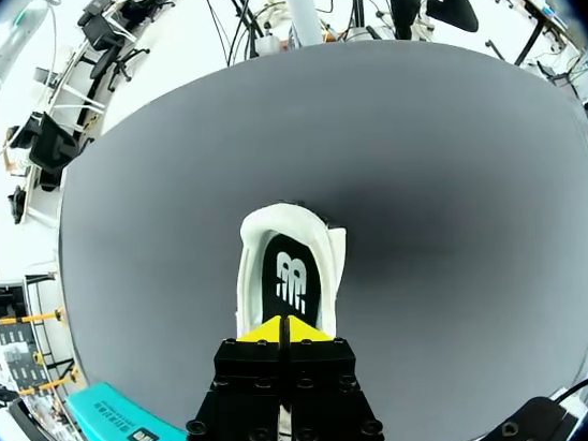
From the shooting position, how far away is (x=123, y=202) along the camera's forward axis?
1.127 feet

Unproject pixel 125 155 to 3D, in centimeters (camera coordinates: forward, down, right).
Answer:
(36.1, -14.2, -34.9)

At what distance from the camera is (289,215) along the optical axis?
0.471 ft

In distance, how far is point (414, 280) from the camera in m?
0.22

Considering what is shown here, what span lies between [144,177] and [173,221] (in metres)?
0.12

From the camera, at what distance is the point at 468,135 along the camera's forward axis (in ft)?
0.71

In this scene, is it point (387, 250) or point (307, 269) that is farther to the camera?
point (387, 250)

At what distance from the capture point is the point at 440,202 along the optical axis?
0.22m

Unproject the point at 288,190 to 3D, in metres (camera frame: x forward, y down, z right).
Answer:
(0.265, -0.035, -0.007)

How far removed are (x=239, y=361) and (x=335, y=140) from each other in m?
0.25

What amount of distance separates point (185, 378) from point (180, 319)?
0.369 ft

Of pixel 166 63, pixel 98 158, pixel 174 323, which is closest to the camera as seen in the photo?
pixel 174 323

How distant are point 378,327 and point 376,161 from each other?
0.19 meters

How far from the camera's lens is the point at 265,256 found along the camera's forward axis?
7.80 inches

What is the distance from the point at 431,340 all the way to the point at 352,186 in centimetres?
20.8

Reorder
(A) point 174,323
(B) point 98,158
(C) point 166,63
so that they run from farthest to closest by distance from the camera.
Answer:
1. (C) point 166,63
2. (B) point 98,158
3. (A) point 174,323

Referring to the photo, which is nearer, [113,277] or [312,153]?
[312,153]

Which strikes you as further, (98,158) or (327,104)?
(98,158)

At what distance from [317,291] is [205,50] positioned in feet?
6.67

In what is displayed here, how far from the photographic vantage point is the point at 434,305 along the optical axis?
8.25 inches

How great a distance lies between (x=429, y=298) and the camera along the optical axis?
21.2 cm

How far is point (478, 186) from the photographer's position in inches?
8.25

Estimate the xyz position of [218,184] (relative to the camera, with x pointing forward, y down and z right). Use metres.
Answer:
(0.290, -0.050, -0.101)
